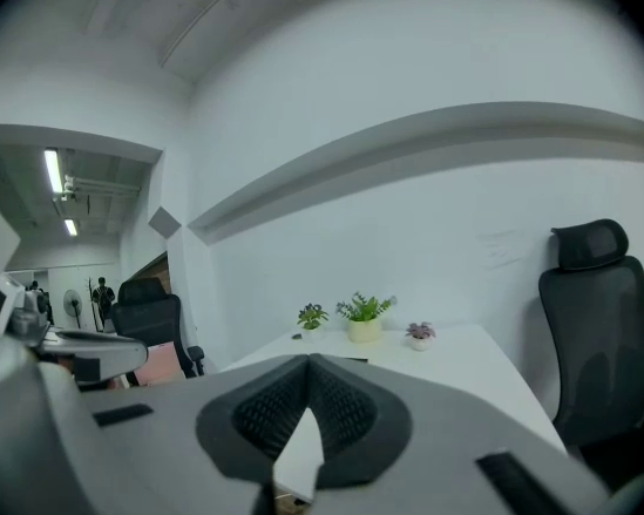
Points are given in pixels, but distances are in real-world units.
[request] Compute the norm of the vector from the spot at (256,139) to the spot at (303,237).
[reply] I get 56.1cm.
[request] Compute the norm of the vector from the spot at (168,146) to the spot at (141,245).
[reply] I get 190.7cm.
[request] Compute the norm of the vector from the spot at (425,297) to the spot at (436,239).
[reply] I get 22.2cm.
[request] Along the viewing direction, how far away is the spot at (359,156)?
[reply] Close to 72.8cm.
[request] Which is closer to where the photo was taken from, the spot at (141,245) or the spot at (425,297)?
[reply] The spot at (425,297) is closest.
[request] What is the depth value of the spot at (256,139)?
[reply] Close to 76.7cm.
